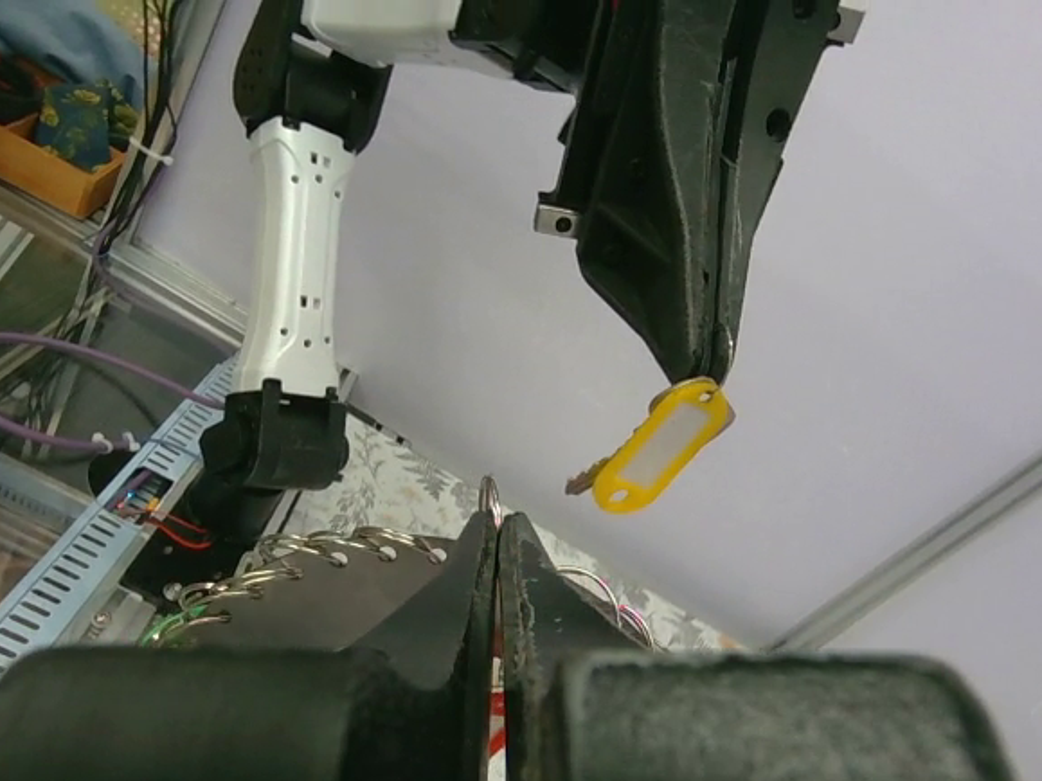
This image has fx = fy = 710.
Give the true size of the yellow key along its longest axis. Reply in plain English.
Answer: Tip to tip, the yellow key measures about 4.6 centimetres.
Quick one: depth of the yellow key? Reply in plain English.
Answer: The yellow key has a depth from the camera of 19.3 centimetres.
